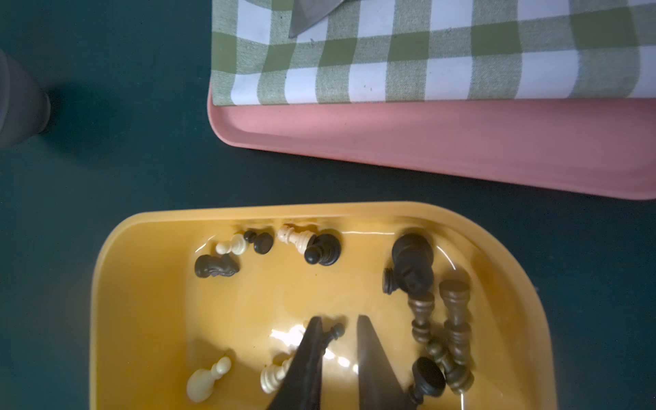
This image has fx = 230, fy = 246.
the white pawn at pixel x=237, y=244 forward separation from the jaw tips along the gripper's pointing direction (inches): 3.4
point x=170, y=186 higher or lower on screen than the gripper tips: higher
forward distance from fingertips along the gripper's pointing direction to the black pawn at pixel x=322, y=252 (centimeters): 5.8
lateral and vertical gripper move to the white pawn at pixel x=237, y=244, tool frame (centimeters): left by 7.7; down by 2.3
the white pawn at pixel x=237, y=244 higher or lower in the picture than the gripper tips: higher
